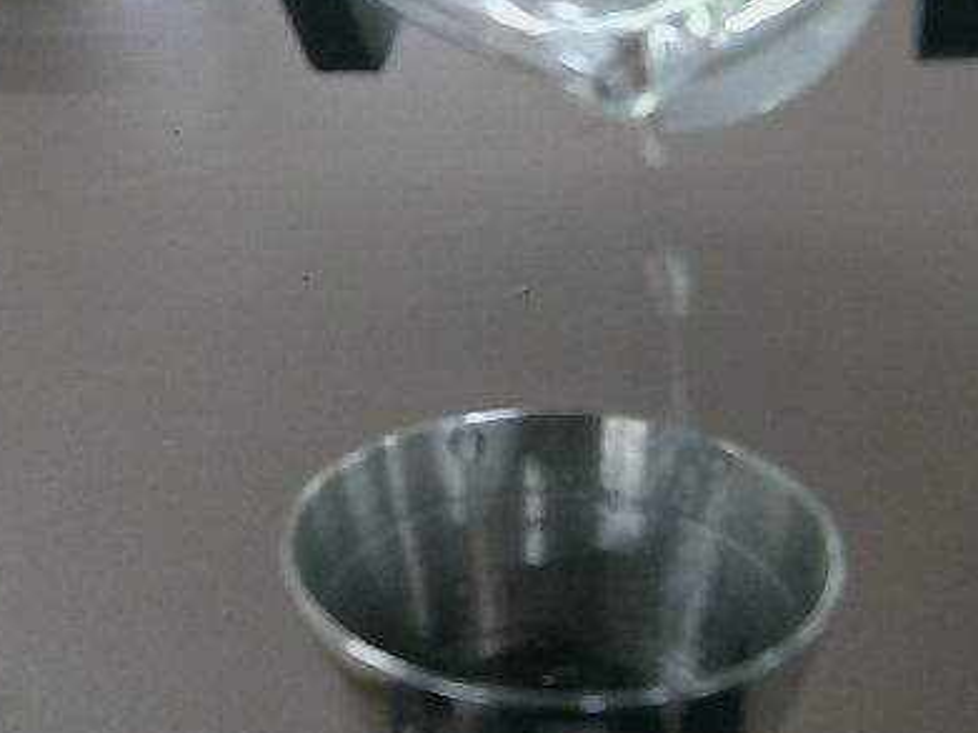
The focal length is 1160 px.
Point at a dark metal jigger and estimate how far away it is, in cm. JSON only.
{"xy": [566, 629], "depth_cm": 12.2}
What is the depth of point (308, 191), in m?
0.552
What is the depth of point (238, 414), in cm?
42.7
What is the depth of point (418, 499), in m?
0.117
